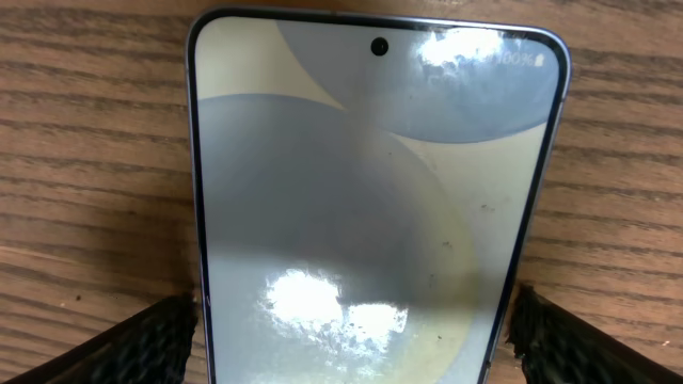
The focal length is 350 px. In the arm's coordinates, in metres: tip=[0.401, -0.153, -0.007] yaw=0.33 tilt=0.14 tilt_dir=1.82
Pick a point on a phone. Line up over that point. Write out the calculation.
Phone: at (374, 121)
Going straight down, the gripper lands at: (338, 315)
Error right in the picture: about 0.008 m
Error up in the picture: about 0.053 m
Picture right, in the arm's axes = (cos(yaw), sin(yaw)) = (cos(0.33), sin(0.33)) = (0.946, 0.324)
Picture up, in the arm's axes = (-sin(yaw), cos(yaw)) = (-0.324, 0.946)
Move = error right * picture right + error up * picture up = 0.008 * (0.946, 0.324) + 0.053 * (-0.324, 0.946) = (-0.010, 0.053) m
New position = tip + move = (0.401, -0.153) + (-0.010, 0.053) = (0.391, -0.100) m
Length of the move = sqrt((-0.010)^2 + 0.053^2) = 0.054 m
Already lined up (within 0.02 m)? 0.054 >= 0.02, so no
